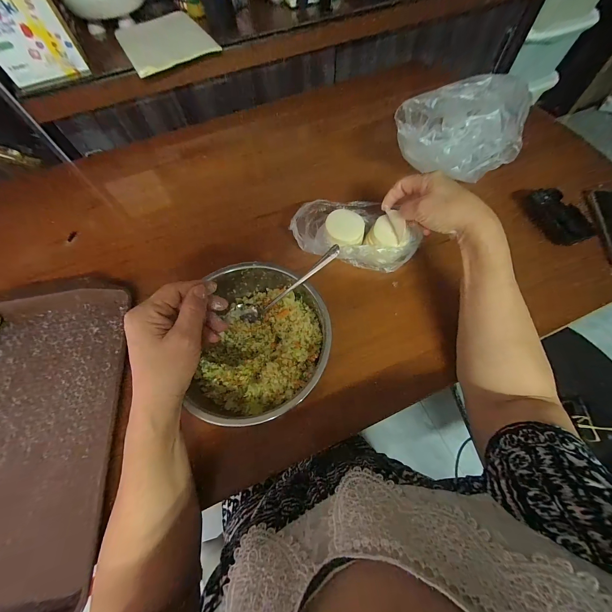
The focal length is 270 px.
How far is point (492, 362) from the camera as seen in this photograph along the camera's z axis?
0.310 meters

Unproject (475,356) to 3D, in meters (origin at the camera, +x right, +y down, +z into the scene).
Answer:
(0.206, 0.061, 0.323)

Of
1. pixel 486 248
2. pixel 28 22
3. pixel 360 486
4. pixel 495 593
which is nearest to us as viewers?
pixel 495 593

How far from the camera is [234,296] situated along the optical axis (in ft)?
1.236

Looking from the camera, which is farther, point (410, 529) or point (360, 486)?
point (360, 486)

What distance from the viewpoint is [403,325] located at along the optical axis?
0.385 meters

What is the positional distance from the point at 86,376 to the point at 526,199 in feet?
2.480

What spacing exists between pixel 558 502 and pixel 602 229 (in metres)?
0.499

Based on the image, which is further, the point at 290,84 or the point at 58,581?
the point at 290,84

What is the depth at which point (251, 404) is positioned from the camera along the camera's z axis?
29.2cm

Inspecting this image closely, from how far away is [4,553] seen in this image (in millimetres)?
283

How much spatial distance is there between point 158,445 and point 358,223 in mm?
372

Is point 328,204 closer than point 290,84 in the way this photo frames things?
Yes

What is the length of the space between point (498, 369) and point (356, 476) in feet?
0.658

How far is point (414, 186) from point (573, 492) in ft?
1.096

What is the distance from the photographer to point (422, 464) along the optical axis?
100.3 centimetres

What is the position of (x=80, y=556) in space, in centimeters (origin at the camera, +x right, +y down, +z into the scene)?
(-24.2, 26.8, 28.5)

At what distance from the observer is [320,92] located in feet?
2.630

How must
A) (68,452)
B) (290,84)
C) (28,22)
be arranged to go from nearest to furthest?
(68,452) → (28,22) → (290,84)

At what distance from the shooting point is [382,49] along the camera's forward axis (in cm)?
79.2

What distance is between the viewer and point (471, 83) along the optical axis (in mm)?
419

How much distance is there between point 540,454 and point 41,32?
101.9cm

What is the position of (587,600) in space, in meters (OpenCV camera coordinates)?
(0.146, 0.153, 0.138)
